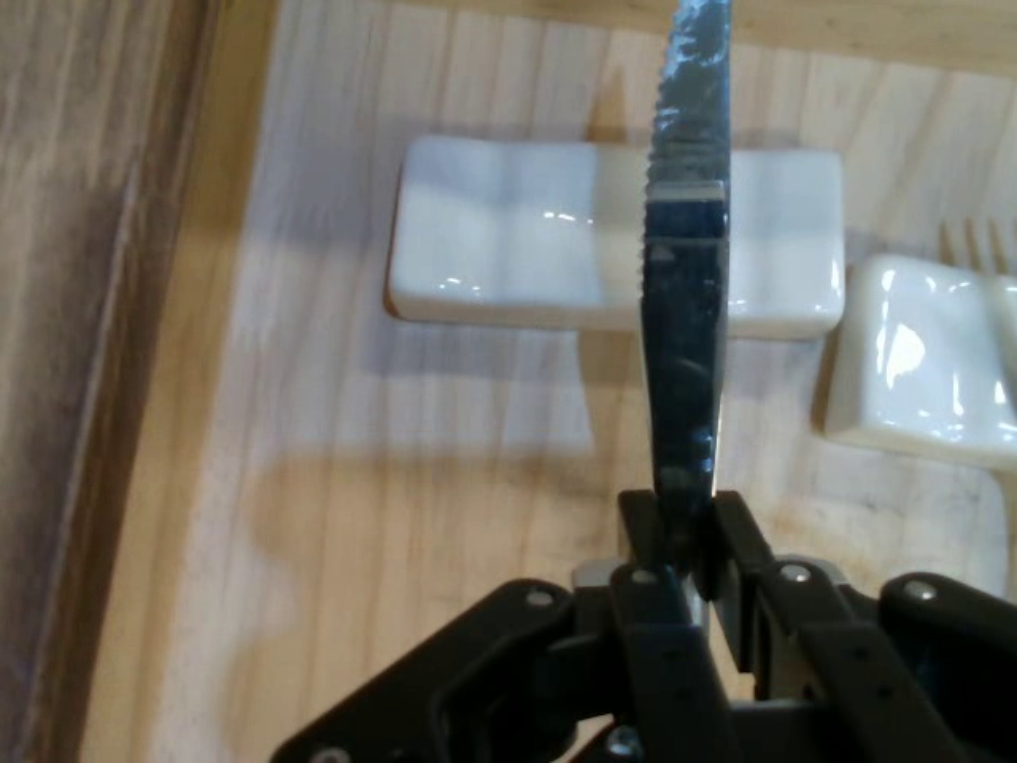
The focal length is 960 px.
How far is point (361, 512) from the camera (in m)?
0.238
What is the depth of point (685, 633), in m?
0.115
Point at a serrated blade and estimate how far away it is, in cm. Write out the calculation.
Pixel: (690, 151)
Edge pixels: (644, 274), (727, 277)
Apparent size = √((727 − 644)² + (277 − 274)²) = 83 px
Real size ≈ 1.3 cm
Distance = focal length × real size ÷ apparent size = 960 × 1.3 ÷ 83 = 15.0 cm
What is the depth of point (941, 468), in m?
0.235
